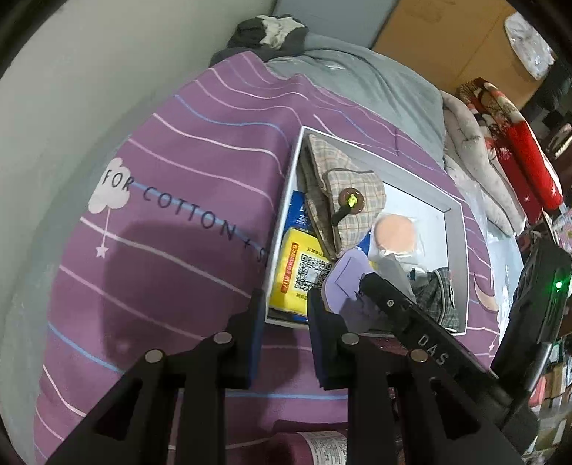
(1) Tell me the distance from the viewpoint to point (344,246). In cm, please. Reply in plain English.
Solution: Point (344,246) sits 18.1 cm from the camera.
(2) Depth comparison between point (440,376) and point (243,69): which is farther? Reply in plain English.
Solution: Between point (440,376) and point (243,69), the object deeper in the scene is point (243,69).
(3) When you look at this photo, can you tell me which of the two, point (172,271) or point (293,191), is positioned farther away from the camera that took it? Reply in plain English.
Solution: When point (172,271) and point (293,191) are compared by camera distance, the farther is point (293,191).
